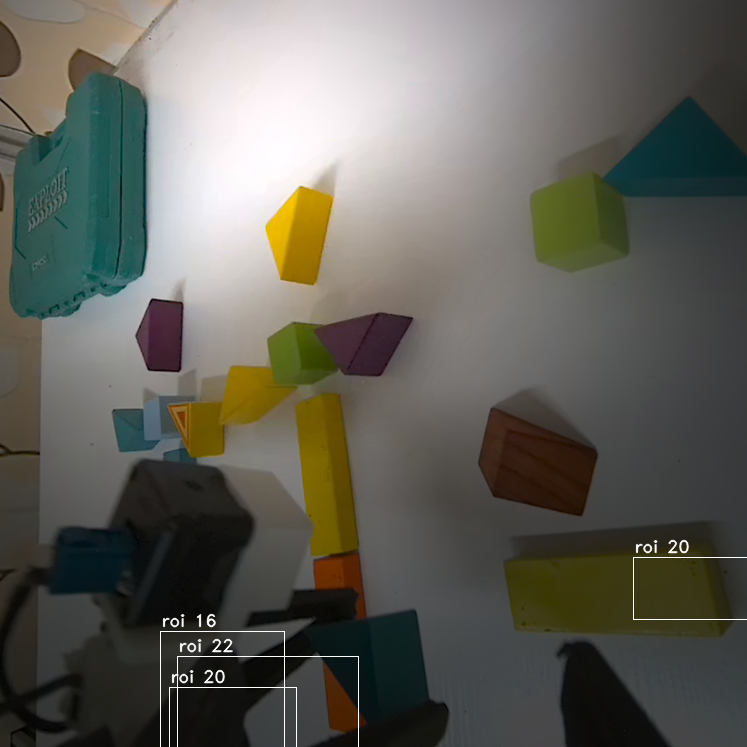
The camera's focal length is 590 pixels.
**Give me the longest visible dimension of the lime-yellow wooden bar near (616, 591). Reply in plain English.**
Approximately 89 mm.

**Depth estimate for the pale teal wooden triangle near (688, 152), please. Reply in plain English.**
About 218 mm.

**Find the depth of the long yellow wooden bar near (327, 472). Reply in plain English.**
Roughly 359 mm from the viewpoint.

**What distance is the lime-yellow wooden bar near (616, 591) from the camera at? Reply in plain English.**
Estimated at 240 mm.

